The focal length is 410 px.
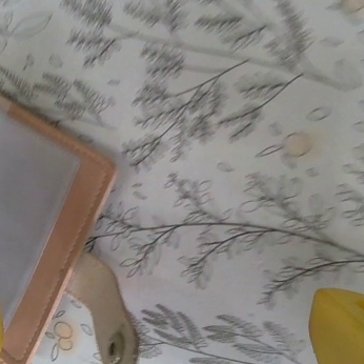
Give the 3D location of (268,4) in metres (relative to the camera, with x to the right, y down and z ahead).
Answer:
(0.033, -0.067, 0.153)

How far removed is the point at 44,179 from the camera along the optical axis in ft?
0.59

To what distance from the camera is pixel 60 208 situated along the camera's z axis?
0.18 m

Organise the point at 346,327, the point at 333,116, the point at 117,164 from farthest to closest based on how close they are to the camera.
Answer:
1. the point at 117,164
2. the point at 333,116
3. the point at 346,327

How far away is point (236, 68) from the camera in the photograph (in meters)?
0.16

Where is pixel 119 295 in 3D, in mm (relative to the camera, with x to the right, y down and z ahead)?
(-25, 44, 161)

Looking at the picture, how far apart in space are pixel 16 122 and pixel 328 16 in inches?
5.40

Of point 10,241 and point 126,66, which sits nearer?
point 126,66

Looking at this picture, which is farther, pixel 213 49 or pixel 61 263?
pixel 61 263

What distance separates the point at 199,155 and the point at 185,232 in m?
0.03

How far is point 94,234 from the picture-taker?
180mm

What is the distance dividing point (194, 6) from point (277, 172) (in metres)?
0.07

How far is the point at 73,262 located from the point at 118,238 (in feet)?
0.08

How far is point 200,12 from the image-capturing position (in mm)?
159

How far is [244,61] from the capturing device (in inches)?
6.22

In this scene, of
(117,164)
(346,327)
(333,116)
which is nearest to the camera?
(346,327)

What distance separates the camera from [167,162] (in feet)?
0.56

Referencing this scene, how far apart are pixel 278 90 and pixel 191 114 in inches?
1.35

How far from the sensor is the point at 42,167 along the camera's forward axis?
0.593ft

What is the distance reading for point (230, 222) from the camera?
166 millimetres

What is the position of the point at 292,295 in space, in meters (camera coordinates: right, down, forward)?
(0.042, 0.044, 0.164)

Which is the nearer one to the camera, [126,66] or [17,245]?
[126,66]

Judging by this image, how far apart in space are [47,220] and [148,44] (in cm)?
9.0
